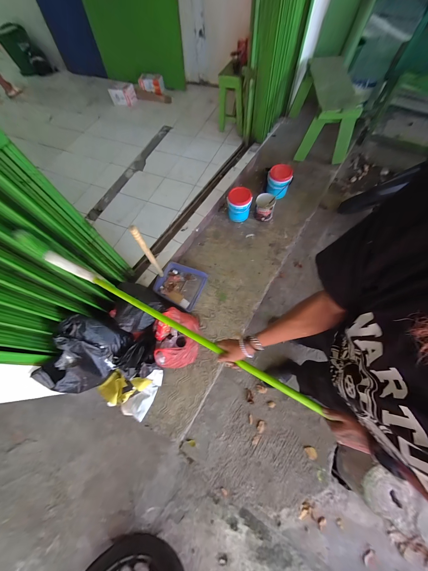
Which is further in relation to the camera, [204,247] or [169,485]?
[204,247]

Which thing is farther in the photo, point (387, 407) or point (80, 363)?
point (80, 363)

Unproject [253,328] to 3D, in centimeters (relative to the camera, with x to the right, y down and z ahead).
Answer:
(26.6, 28.9, 131.9)

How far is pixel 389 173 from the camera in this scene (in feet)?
5.759

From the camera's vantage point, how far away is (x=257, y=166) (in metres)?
1.778

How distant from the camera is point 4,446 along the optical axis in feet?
3.487

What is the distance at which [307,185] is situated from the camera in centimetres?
165.9

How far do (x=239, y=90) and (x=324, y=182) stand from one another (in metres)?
1.045

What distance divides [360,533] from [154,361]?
1366 mm

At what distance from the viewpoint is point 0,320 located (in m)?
0.727

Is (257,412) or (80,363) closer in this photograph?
(80,363)

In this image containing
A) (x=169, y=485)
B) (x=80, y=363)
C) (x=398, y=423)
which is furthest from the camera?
(x=169, y=485)

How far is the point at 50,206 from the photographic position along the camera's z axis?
30.46 inches

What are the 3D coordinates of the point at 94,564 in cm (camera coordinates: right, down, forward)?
(-50.4, 117.9, 83.7)

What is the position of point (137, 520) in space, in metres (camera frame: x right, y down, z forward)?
(-0.377, 1.162, 0.979)

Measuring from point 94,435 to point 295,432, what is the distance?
1.138 m

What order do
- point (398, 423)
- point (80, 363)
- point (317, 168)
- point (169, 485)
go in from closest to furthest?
point (398, 423), point (80, 363), point (169, 485), point (317, 168)

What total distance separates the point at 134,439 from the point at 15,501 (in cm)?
58.1

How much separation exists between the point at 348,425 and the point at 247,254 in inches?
47.32

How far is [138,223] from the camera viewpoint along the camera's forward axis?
1455 millimetres

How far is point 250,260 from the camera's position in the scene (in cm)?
149.9

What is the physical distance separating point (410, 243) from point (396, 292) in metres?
0.054

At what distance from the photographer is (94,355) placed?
972mm
